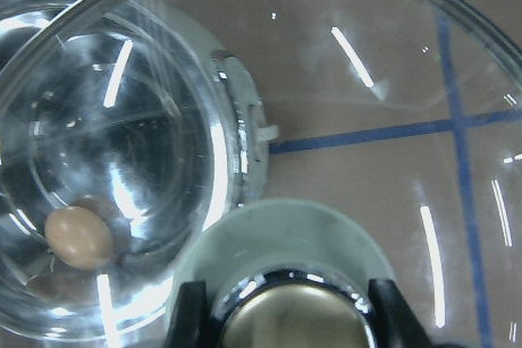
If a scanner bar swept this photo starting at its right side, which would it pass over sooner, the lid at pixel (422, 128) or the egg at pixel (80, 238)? the lid
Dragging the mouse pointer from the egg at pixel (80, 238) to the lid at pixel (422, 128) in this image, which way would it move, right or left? right
